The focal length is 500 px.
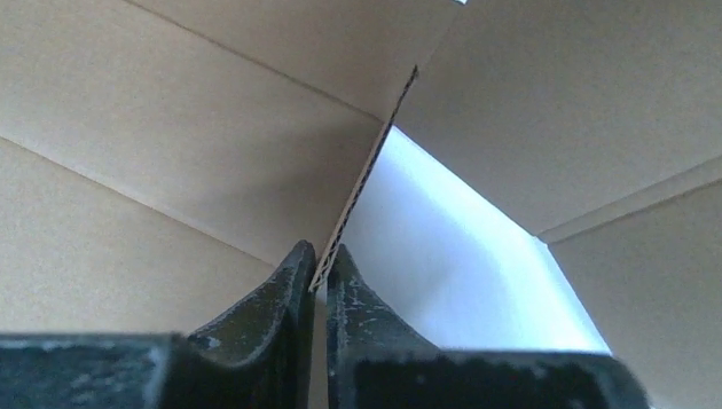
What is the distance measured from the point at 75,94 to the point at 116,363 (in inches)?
6.63

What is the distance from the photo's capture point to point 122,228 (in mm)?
172

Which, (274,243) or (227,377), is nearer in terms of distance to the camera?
(227,377)

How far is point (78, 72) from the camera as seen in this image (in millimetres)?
170

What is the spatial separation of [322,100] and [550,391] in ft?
0.542

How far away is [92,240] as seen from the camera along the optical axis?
0.555 feet

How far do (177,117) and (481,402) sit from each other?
0.168m

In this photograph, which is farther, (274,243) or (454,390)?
(274,243)

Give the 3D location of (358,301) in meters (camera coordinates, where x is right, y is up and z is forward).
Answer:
(-0.001, -0.019, 0.098)

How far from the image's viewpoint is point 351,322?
8.7 centimetres

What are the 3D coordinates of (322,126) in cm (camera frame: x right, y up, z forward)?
(-1.5, 3.0, 18.7)

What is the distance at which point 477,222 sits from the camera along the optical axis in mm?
192

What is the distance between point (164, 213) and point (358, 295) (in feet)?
0.339

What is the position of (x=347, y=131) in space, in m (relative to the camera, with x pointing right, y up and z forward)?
(-0.005, 0.028, 0.187)

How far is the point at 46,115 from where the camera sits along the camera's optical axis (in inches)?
6.64

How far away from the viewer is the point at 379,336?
0.081 m

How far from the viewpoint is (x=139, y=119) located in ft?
0.570

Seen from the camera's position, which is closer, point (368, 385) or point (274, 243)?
point (368, 385)

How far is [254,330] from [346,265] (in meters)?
0.043

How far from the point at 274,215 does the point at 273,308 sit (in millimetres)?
93

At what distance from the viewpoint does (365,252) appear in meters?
0.181
